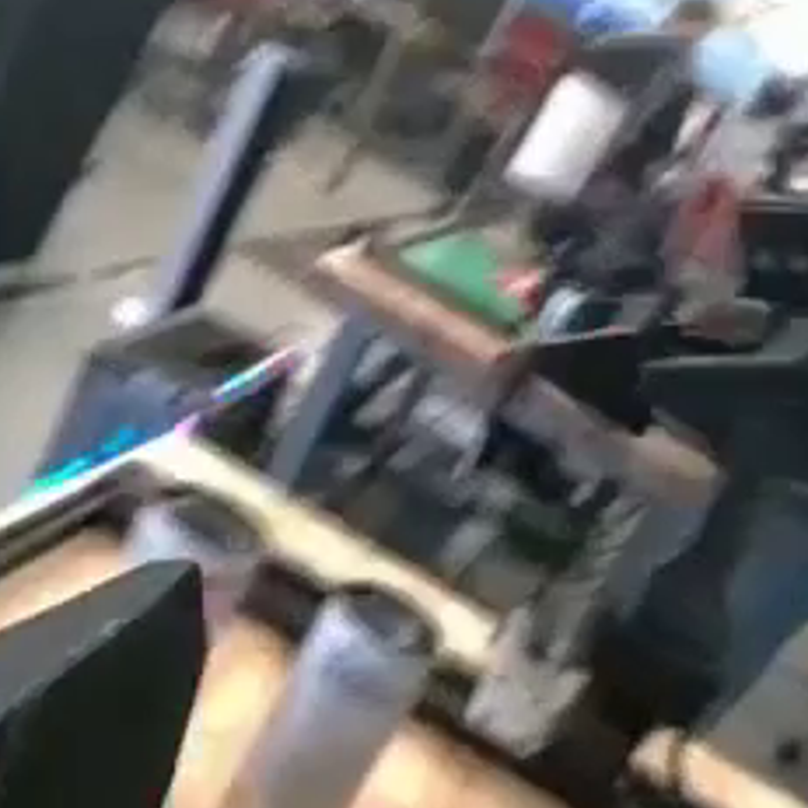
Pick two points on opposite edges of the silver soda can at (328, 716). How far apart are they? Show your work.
Actual span ≈ 5.4 cm
Edges: (281, 693), (387, 747)
Span in the image = √((387 − 281)² + (747 − 693)²) = 119 px
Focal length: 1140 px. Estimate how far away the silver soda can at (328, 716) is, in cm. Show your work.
Distance from the camera = focal length × actual span ÷ span in the image = 1140 × 5.4 ÷ 119 = 51.7 cm
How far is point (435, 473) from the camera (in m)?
2.746
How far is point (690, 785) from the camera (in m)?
0.815
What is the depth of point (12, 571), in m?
0.675
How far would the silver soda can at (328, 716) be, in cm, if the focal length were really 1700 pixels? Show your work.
Distance from the camera = focal length × actual span ÷ span in the image = 1700 × 5.4 ÷ 119 = 77.1 cm
